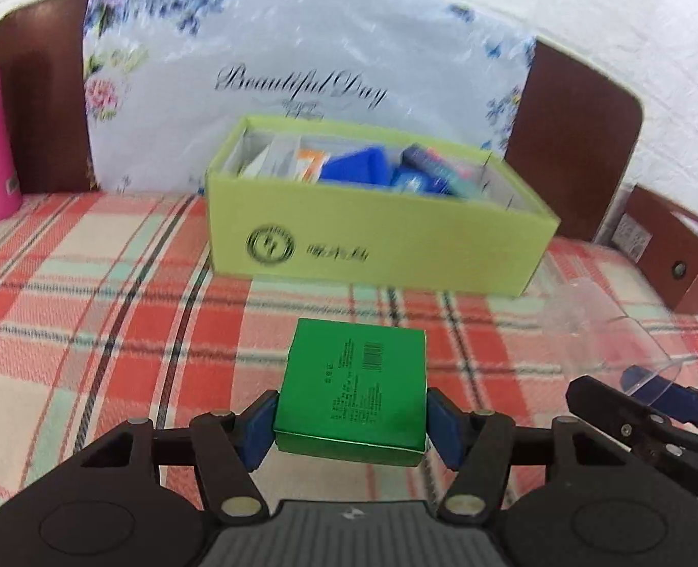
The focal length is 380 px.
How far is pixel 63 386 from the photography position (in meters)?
0.188

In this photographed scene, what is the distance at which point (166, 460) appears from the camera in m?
0.085

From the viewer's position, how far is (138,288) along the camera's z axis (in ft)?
0.868

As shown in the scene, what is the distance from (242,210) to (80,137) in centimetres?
27.6

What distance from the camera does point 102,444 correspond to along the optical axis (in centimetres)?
7.3

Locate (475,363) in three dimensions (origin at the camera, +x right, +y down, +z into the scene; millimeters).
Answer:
(95, 59, 269)

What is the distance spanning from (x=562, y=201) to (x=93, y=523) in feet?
1.811

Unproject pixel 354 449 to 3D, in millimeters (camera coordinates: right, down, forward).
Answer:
(2, 59, 127)

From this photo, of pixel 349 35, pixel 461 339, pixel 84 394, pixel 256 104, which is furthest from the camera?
pixel 256 104

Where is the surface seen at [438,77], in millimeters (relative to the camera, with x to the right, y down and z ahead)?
(93, -217, 349)

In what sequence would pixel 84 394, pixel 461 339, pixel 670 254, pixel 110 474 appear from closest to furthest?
pixel 110 474 < pixel 84 394 < pixel 461 339 < pixel 670 254

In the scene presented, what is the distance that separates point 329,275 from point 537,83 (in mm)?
327

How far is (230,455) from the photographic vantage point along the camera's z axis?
7.7 centimetres

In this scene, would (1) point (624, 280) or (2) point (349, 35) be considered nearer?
(2) point (349, 35)

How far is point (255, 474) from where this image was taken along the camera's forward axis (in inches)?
7.10

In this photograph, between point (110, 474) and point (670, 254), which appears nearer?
point (110, 474)

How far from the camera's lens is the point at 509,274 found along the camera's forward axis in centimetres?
31.6

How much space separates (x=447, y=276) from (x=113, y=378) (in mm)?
266

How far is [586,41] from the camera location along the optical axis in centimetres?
33.2

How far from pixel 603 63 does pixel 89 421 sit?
0.637 metres

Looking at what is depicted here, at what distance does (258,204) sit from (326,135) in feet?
0.535

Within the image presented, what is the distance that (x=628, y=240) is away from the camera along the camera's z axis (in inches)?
18.53

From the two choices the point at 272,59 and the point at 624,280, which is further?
the point at 624,280
